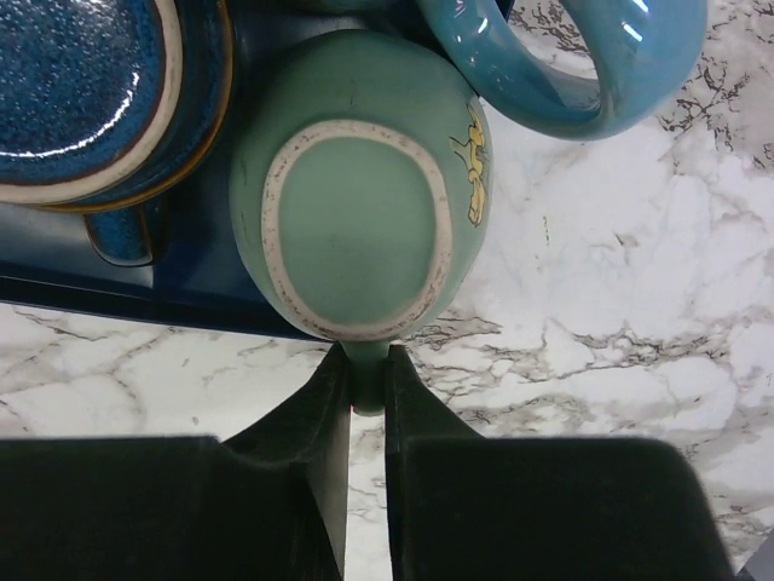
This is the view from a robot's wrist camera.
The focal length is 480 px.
If a scanner swept across the photo starting from its left edge, which would it reach first, the blue mug @ 116,85 or the green mug @ 360,187?
Options: the green mug | the blue mug
the blue mug
Starting at the middle of the photo, does the path to the blue mug @ 116,85 head towards or away from the left border?
Options: towards | away from
towards
